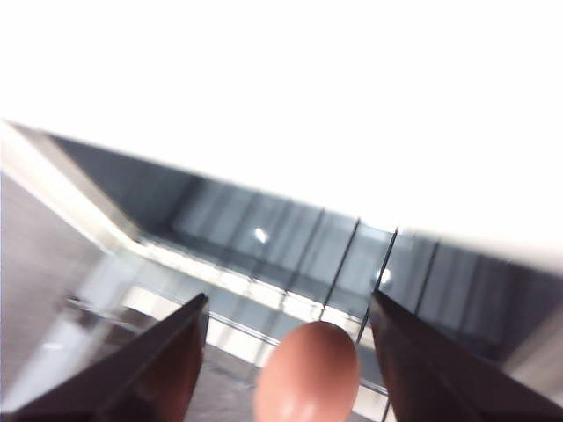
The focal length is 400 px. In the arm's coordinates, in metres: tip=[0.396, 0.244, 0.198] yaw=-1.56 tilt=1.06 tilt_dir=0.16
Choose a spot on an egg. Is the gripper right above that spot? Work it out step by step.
Egg: at (310, 375)
Where the gripper would land: (303, 325)
Offset right in the picture ≈ 0.003 m
Offset up in the picture ≈ -0.018 m
Picture right, in the arm's axes = (cos(yaw), sin(yaw)) = (cos(-1.56), sin(-1.56)) = (0.011, -1.000)
Picture up, in the arm's axes = (-sin(yaw), cos(yaw)) = (1.000, 0.011)
Move = offset right * picture right + offset up * picture up = 0.003 * (0.011, -1.000) + (-0.018) * (1.000, 0.011) = (-0.018, -0.003) m
Target = tip + move = (0.396, 0.244) + (-0.018, -0.003) = (0.378, 0.241) m
Length of the move = sqrt((-0.018)^2 + (-0.003)^2) = 0.018 m
Lined up (within 0.02 m)? 0.018 < 0.02, so yes
